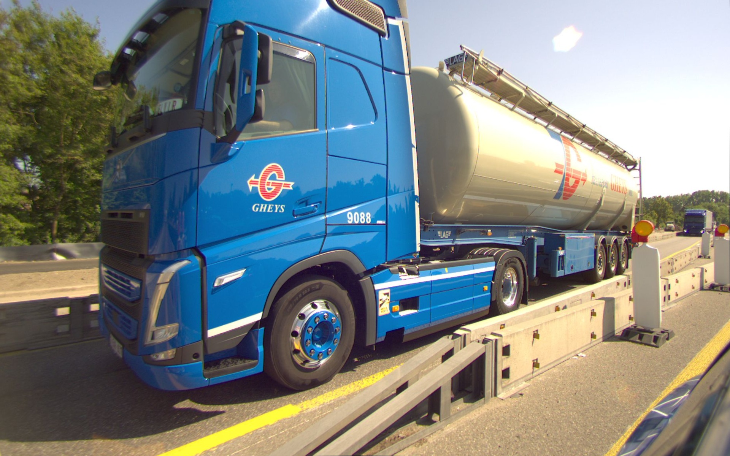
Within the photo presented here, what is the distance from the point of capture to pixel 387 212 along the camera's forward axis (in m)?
3.94

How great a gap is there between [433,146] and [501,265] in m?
2.02

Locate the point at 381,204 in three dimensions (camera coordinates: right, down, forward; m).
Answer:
(0.22, -0.19, 3.89)

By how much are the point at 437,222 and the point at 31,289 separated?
8.01 meters

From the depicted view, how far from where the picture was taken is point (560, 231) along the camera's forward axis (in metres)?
9.06

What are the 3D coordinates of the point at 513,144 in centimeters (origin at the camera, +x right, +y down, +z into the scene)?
(241, -120, 591)

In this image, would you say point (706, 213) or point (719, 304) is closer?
point (719, 304)

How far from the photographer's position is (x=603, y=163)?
378 inches

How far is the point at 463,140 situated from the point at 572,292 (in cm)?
509

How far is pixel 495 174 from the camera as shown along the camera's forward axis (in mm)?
5666

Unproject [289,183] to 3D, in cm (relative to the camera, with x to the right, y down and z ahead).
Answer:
(-61, -33, 324)

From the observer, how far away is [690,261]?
14.0m

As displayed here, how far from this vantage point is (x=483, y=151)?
5273 millimetres

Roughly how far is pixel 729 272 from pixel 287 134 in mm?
14277

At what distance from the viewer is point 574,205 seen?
8.55 m

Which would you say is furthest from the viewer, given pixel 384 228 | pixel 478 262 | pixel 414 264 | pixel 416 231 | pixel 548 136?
pixel 548 136

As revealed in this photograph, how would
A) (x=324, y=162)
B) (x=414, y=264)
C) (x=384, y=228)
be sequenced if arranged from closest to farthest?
(x=324, y=162), (x=384, y=228), (x=414, y=264)

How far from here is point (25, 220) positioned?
13600 millimetres

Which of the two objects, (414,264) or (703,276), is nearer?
(414,264)

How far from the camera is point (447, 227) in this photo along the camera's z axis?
569 centimetres

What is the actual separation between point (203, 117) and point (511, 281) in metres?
5.59

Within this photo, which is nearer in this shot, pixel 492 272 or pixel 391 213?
pixel 391 213

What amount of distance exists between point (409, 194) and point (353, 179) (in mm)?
872
